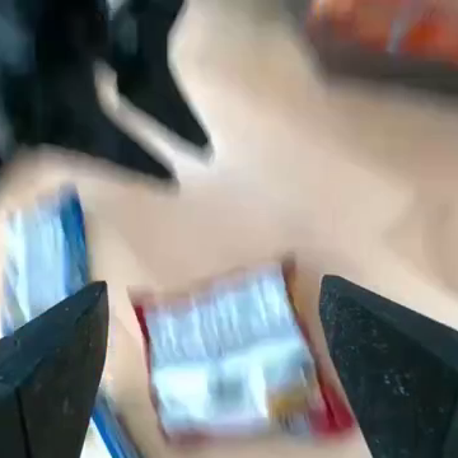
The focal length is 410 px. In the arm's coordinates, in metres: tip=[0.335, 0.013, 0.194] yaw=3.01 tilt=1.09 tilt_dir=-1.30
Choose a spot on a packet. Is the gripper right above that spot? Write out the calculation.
Packet: at (234, 350)
Spot straight below the gripper: (397, 411)
Gap right in the picture ≈ -0.083 m
Gap up in the picture ≈ 0.042 m
Picture right, in the arm's axes = (cos(yaw), sin(yaw)) = (cos(3.01), sin(3.01)) = (-0.991, 0.131)
Picture up, in the arm's axes = (-sin(yaw), cos(yaw)) = (-0.131, -0.991)
Move = gap right · picture right + gap up · picture up = -0.083 · (-0.991, 0.131) + 0.042 · (-0.131, -0.991) = (0.077, -0.052) m
Target = tip + move = (0.335, 0.013) + (0.077, -0.052) = (0.412, -0.039) m
Distance to move = √(0.077² + (-0.052)²) = 0.093 m
Lined up (within 0.02 m)? 0.093 ≥ 0.02, so no
